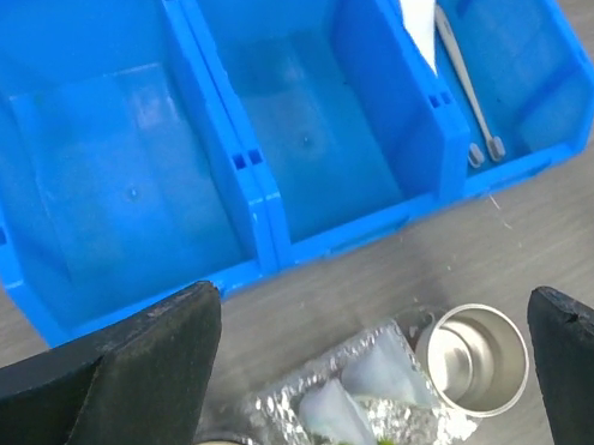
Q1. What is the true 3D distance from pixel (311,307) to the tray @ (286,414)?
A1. 0.123 meters.

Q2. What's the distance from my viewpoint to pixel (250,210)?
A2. 0.343 meters.

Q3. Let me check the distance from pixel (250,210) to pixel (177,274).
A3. 0.121 meters.

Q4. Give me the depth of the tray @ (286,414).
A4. 0.323 meters.

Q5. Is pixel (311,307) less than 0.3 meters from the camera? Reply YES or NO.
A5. NO.

